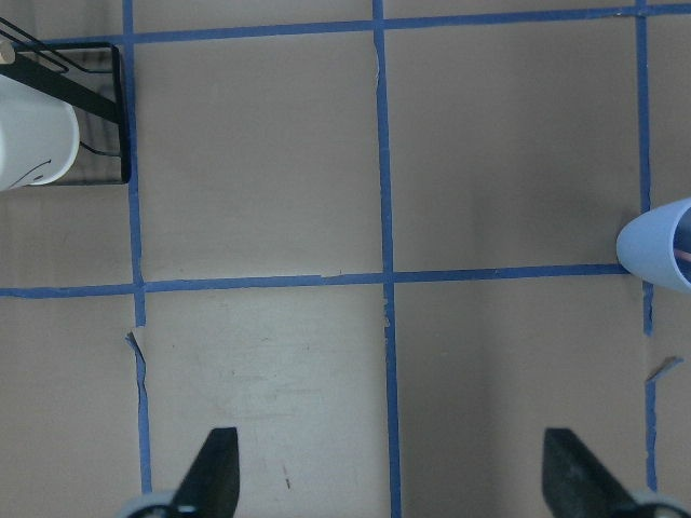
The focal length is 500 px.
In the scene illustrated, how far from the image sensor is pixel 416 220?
47.4 centimetres

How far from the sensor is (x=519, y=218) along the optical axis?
0.470 metres

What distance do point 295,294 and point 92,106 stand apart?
24.0 centimetres

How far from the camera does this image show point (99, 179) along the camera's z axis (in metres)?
0.480

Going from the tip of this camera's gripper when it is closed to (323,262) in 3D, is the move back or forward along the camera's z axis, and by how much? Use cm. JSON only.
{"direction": "forward", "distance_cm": 31.8}

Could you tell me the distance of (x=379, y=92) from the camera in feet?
1.550

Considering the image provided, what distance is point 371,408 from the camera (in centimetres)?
47.9

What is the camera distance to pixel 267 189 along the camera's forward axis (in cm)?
47.9

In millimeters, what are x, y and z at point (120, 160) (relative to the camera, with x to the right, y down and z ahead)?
(-218, -96, 478)

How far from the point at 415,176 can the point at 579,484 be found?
0.376 meters

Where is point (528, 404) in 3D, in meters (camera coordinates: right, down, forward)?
(0.170, 0.135, 0.473)

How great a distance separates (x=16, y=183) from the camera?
1.196 feet

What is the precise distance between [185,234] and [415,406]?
0.275m

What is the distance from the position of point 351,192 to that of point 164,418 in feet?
0.931

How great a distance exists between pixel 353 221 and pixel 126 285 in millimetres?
228

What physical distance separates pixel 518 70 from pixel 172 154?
0.337 m

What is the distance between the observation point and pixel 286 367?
48.1 centimetres

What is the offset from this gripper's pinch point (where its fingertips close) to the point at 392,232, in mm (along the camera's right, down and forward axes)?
(29, -85, 315)

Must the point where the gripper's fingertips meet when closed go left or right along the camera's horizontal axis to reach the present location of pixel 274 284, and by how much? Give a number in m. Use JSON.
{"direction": "left", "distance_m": 0.083}

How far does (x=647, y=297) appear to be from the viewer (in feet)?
1.533

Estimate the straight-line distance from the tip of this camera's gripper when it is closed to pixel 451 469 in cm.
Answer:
35.8

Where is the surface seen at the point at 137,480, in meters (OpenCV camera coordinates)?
(-0.206, 0.215, 0.488)
